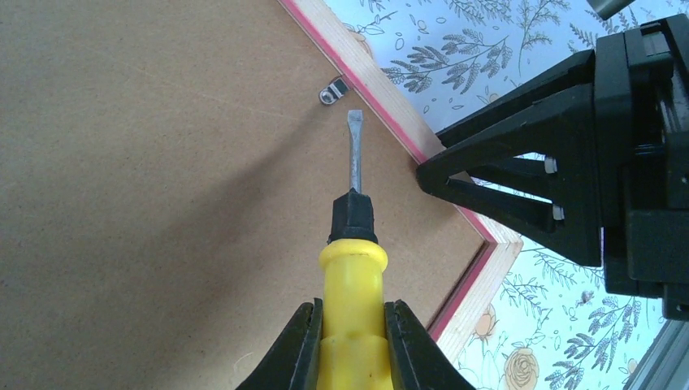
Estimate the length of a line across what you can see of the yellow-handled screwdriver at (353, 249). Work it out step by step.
Real size ≈ 1.6 cm
Opposite edges: (323, 249), (383, 249)
Size in the image = 383 - 323 = 60 px
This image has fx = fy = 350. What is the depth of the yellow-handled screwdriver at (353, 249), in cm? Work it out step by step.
Distance from the camera = focal length × real size / size in the image = 350 × 1.6 / 60 = 9.3 cm
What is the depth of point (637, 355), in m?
0.241
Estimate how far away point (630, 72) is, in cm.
11.1
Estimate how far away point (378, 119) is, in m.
0.187
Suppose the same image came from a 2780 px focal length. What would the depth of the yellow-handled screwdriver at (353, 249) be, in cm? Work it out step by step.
Distance from the camera = focal length × real size / size in the image = 2780 × 1.6 / 60 = 74.1 cm
